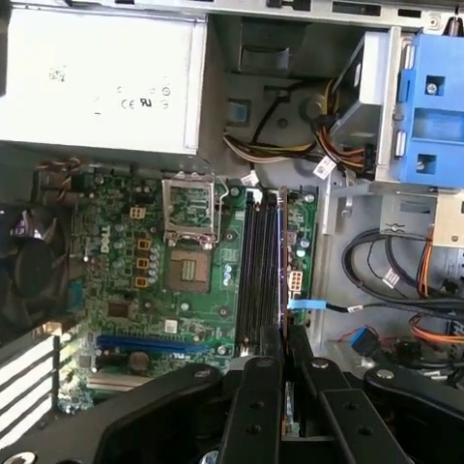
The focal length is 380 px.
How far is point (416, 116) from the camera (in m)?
0.21
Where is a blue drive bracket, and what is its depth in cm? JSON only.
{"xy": [440, 106], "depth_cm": 21.0}
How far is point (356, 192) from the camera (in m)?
0.26
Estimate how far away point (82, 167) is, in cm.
36.3
